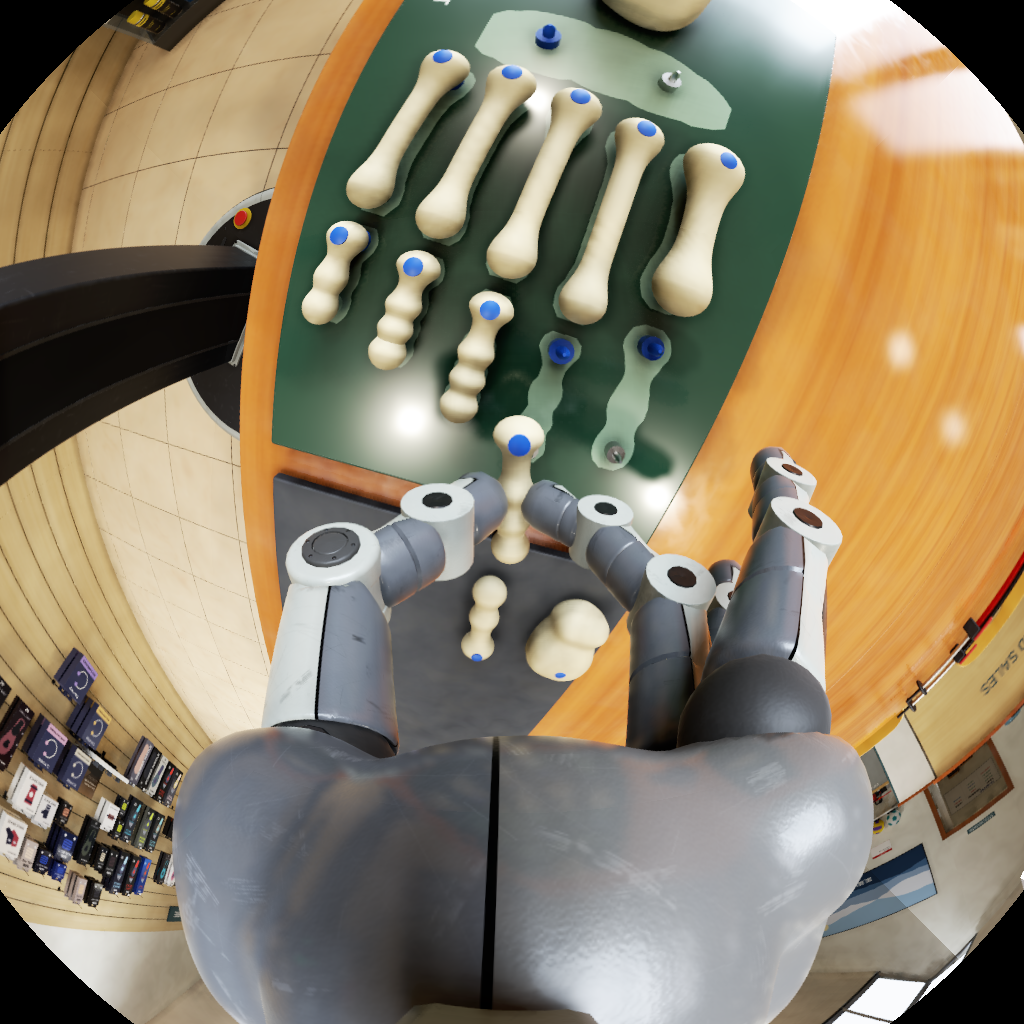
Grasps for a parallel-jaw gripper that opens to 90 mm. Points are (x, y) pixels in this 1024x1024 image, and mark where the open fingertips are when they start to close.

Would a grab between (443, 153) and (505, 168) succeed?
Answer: Yes

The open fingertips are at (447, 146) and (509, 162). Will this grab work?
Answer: Yes

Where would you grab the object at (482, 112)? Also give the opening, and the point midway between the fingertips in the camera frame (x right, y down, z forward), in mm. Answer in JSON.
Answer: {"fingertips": [[441, 146], [513, 168]], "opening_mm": 35, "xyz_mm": [-15, -156, 116]}

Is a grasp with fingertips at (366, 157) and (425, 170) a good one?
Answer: Yes

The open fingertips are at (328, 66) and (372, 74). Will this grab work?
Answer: No

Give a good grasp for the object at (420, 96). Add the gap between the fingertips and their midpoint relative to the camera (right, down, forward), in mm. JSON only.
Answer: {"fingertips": [[380, 127], [445, 143]], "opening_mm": 34, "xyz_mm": [-45, -169, 108]}

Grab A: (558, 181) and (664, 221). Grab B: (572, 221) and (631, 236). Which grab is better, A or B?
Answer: B

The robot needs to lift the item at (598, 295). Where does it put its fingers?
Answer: [[569, 208], [640, 235]]

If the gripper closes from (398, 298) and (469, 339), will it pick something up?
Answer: No

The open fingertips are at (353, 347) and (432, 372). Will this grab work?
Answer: Yes

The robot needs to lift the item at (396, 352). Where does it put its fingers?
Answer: [[372, 299], [445, 321]]

